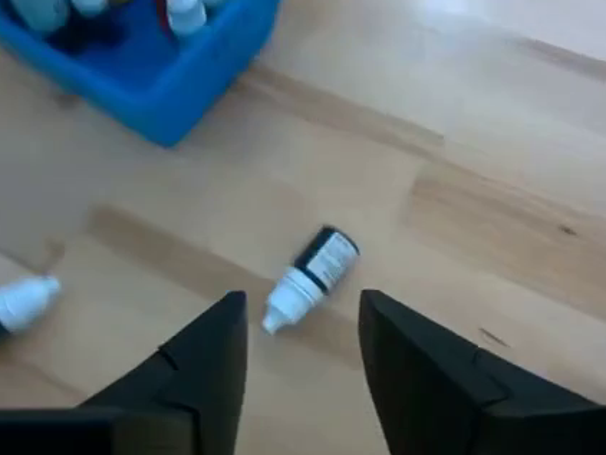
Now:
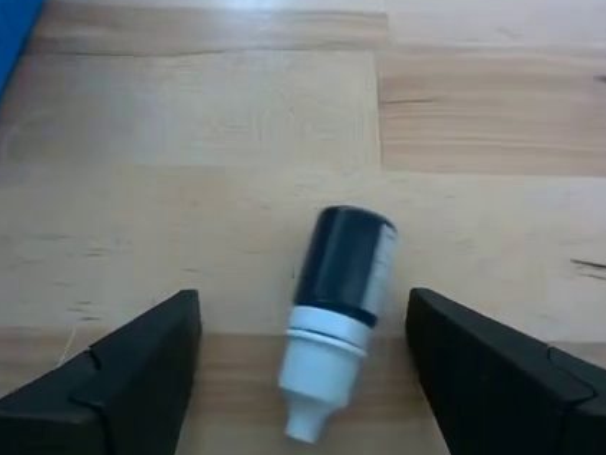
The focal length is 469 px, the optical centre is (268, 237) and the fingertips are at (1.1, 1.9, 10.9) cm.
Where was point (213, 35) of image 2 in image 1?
[336, 115]
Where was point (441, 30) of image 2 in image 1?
[475, 161]
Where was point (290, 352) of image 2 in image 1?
[278, 286]
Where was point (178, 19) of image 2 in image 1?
[320, 97]
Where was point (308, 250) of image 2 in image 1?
[309, 243]
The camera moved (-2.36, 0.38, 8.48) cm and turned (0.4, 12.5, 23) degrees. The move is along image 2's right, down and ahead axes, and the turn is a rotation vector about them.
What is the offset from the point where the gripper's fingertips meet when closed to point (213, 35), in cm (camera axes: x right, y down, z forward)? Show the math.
Match in image 1: (336, 115)
Lens distortion: small
Without the rotation = (336, 115) rotated by (-0.4, -12.5, -23) degrees = (183, 121)
Shift in y = 121 - 35 = 86 px
Pixels from centre = 121 - 237 = -116 px
Depth = (focal length · move down - pixels from centre · move ahead) / shift = (469 · 0.38 - (-116) · 8.48) / 86 = (178.22 - (-983.68)) / 86 = 1161.9 / 86 = 13.5 cm
Right of the camera = (x - centre x) · depth / focal length = (213 - 268) · 13.5 / 469 = -1.6 cm
Down from the camera = (y - centre y) · depth / focal length = (35 - 237) · 13.5 / 469 = -5.8 cm
From the fingertips = (right, down, depth) - fingertips = (-1.6, -5.8, 13.5) - (1.1, 1.9, 10.9) = (-2.7, -7.7, 2.6) cm
Would closing now pinch that exact spot? no
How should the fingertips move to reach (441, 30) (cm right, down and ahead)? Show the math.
Match in image 1: (475, 161)
Lens distortion: small
Without the rotation = (475, 161) rotated by (-0.4, -12.5, -23) degrees = (323, 118)
Shift in x = 323 - 441 = -118 px
Pixels from centre = 323 - 268 = 55 px
Depth = (focal length · move right - pixels from centre · move ahead) / shift = (469 · (-2.36) - 55 · 8.48) / (-118) = (-1106.84 - 466.4) / (-118) = -1573.24 / (-118) = 13.3 cm
Right of the camera = (x - centre x) · depth / focal length = (441 - 268) · 13.3 / 469 = 4.9 cm
Down from the camera = (y - centre y) · depth / focal length = (30 - 237) · 13.3 / 469 = -5.9 cm
From the fingertips = (right, down, depth) - fingertips = (4.9, -5.9, 13.3) - (1.1, 1.9, 10.9) = (3.8, -7.8, 2.4) cm
Would closing now pinch that exact spot? no
